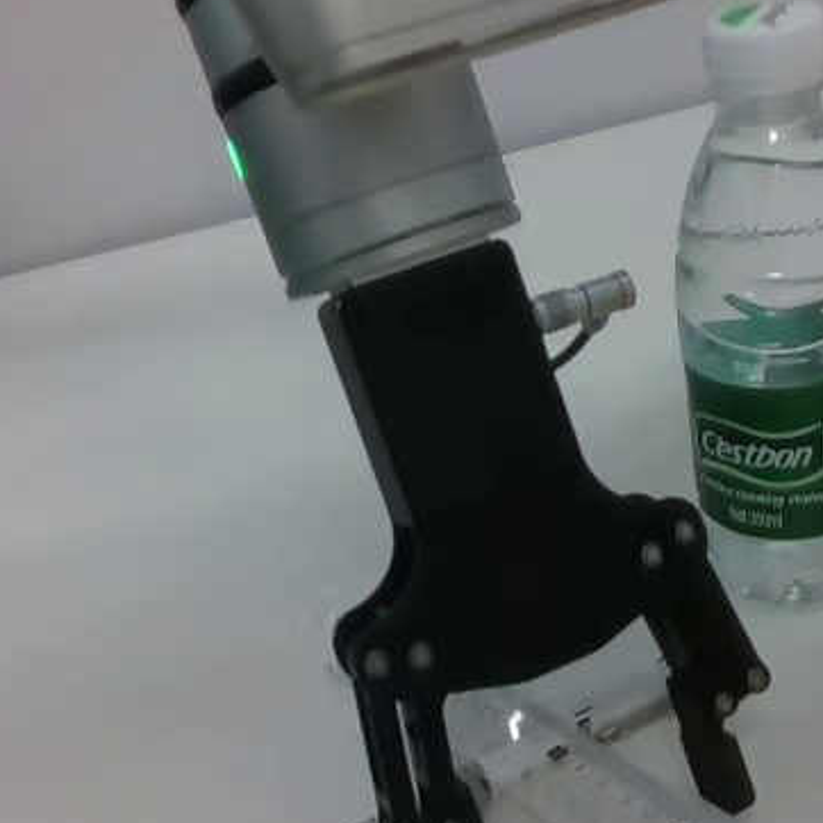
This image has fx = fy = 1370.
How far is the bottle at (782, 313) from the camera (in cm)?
40.6
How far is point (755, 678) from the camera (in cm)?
32.9
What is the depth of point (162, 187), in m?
0.819
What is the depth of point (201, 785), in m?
0.407
